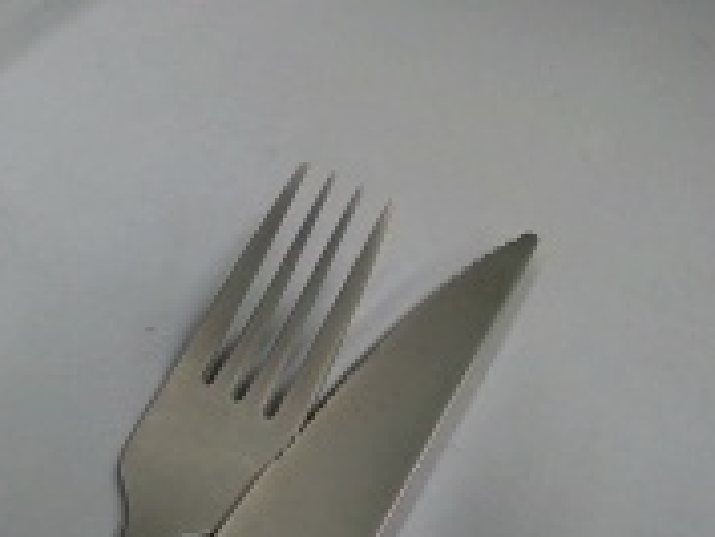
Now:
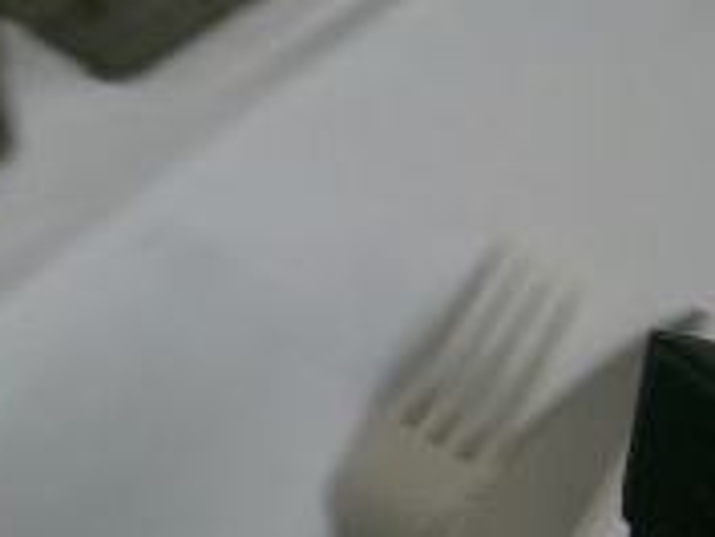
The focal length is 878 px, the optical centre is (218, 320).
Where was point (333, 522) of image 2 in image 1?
[121, 499]
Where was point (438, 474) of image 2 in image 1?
[242, 435]
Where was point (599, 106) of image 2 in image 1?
[429, 25]
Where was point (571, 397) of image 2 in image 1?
[391, 339]
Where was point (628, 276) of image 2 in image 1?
[455, 204]
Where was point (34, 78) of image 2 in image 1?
out of view
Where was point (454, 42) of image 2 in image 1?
out of view
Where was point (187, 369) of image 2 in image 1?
out of view
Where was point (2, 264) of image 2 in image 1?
out of view
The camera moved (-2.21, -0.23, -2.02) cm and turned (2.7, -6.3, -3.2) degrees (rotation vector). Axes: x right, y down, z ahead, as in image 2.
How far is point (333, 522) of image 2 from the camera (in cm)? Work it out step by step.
Same point in image 1: (121, 499)
Lens distortion: small
Without the rotation = (121, 499) rotated by (-2.7, 6.3, 3.2) degrees = (206, 538)
Shift in x = 206 - 333 = -127 px
Pixels from centre = 206 - 218 = -12 px
Depth = (focal length × move right - pixels from centre × move ahead) / shift = (878 × (-2.21) - (-12) × (-2.02)) / (-127) = (-1940.38 - 24.24) / (-127) = -1964.62 / (-127) = 15.5 cm
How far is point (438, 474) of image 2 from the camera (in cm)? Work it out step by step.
Same point in image 1: (242, 435)
Lens distortion: small
Without the rotation = (242, 435) rotated by (-2.7, 6.3, 3.2) degrees = (332, 483)
Shift in x = 332 - 438 = -106 px
Pixels from centre = 332 - 218 = 114 px
Depth = (focal length × move right - pixels from centre × move ahead) / shift = (878 × (-2.21) - 114 × (-2.02)) / (-106) = (-1940.38 - (-230.28)) / (-106) = -1710.1 / (-106) = 16.1 cm
